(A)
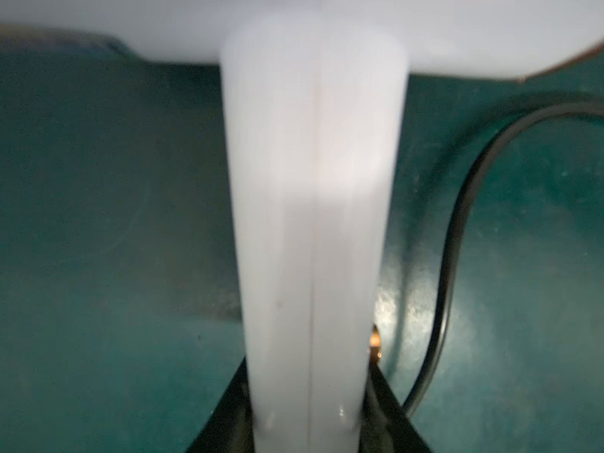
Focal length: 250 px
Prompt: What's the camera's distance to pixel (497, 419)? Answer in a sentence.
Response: Seen from the camera, pixel (497, 419) lies at a depth of 125 millimetres.

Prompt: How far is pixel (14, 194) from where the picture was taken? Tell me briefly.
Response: The scene depth at pixel (14, 194) is 99 millimetres.

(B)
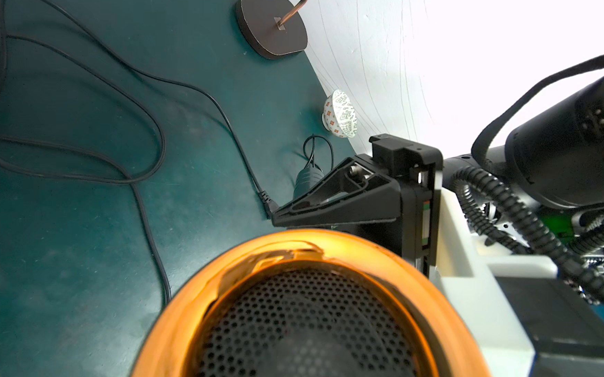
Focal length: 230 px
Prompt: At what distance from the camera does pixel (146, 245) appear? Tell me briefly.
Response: The distance between the lens and pixel (146, 245) is 257 millimetres.

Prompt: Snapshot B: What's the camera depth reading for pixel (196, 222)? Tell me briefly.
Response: Pixel (196, 222) has a depth from the camera of 302 millimetres.

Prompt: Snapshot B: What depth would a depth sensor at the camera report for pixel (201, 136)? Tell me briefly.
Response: Pixel (201, 136) lies at roughly 327 millimetres from the camera.

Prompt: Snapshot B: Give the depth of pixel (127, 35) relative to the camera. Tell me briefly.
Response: Judging by eye, pixel (127, 35) is 276 millimetres from the camera.

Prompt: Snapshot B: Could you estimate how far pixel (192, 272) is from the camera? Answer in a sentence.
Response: Seen from the camera, pixel (192, 272) lies at a depth of 288 millimetres.

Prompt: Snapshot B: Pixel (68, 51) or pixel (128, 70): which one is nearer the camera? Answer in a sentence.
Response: Measured from the camera, the closer of pixel (68, 51) and pixel (128, 70) is pixel (68, 51).

